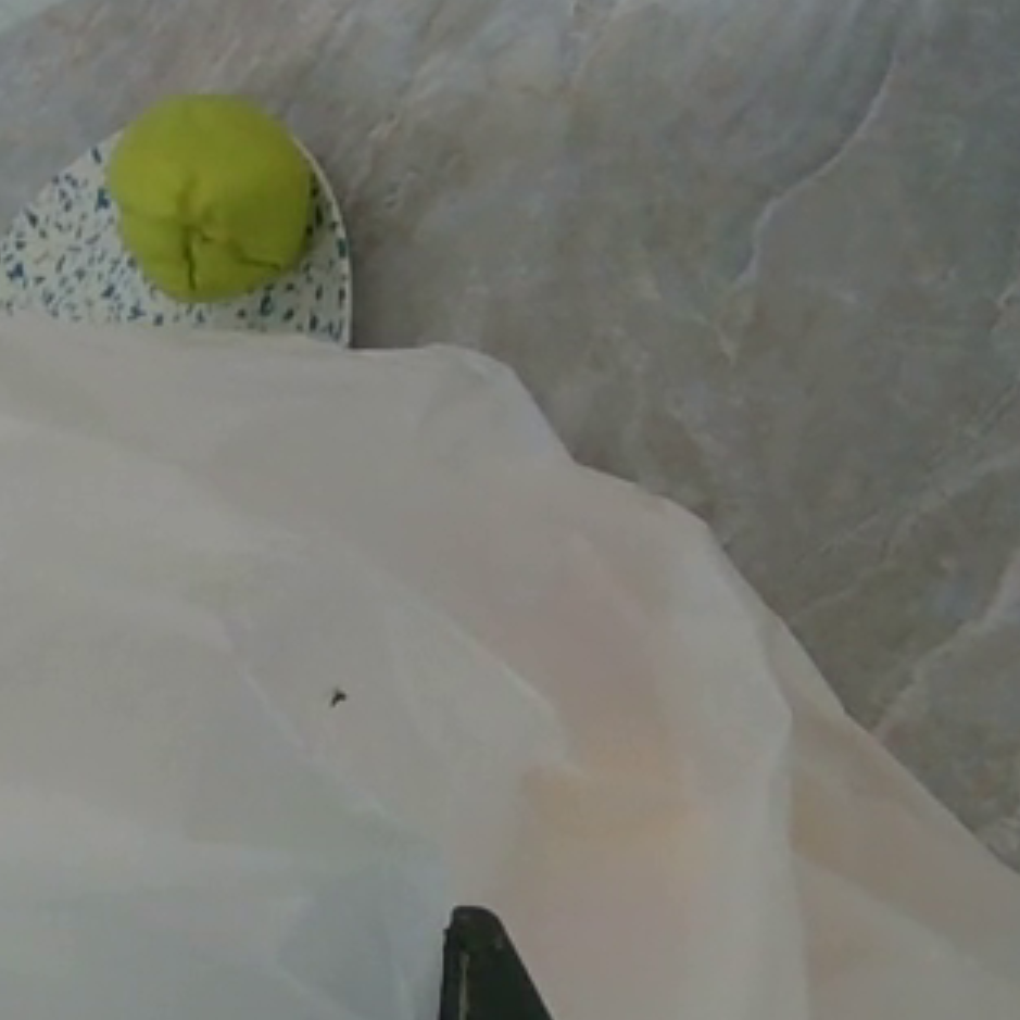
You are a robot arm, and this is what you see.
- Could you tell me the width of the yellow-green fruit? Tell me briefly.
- Around 62 mm across.
